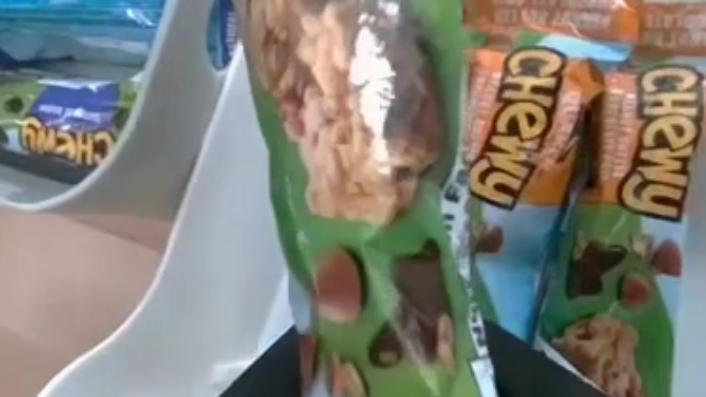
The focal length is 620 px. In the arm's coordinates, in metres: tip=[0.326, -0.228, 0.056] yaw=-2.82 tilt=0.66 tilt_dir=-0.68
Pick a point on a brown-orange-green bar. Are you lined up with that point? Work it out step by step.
Brown-orange-green bar: at (374, 181)
Spot straight below the gripper: (459, 329)
Gap right in the image ≈ 0.015 m, after correcting for the viewing angle (in raw pixels, the point is left of the landing spot)
Gap up in the image ≈ 0.013 m
Image right, in the arm's axes = (cos(yaw), sin(yaw)) = (cos(-2.82), sin(-2.82)) = (-0.949, -0.316)
Image up, in the arm's axes = (-sin(yaw), cos(yaw)) = (0.316, -0.949)
Move = gap right · image right + gap up · image up = 0.015 · (-0.949, -0.316) + 0.013 · (0.316, -0.949) = (-0.010, -0.017) m
Target = tip + move = (0.326, -0.228) + (-0.010, -0.017) = (0.316, -0.245) m
Length of the move = √((-0.010)² + (-0.017)²) = 0.01972 m
Lined up (within 0.02 m)? 0.01972 < 0.02, so yes
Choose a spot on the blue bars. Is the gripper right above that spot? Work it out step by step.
Blue bars: at (23, 19)
Spot straight below the gripper: (459, 329)
Gap right in the image ≈ -0.127 m
Gap up in the image ≈ 0.096 m
Image right, in the arm's axes = (cos(yaw), sin(yaw)) = (cos(-2.82), sin(-2.82)) = (-0.949, -0.316)
Image up, in the arm's axes = (-sin(yaw), cos(yaw)) = (0.316, -0.949)
Move = gap right · image right + gap up · image up = -0.127 · (-0.949, -0.316) + 0.096 · (0.316, -0.949) = (0.151, -0.051) m
Target = tip + move = (0.326, -0.228) + (0.151, -0.051) = (0.477, -0.279) m
Length of the move = √(0.151² + (-0.051)²) = 0.159 m
Lined up (within 0.02 m)? 0.159 ≥ 0.02, so no
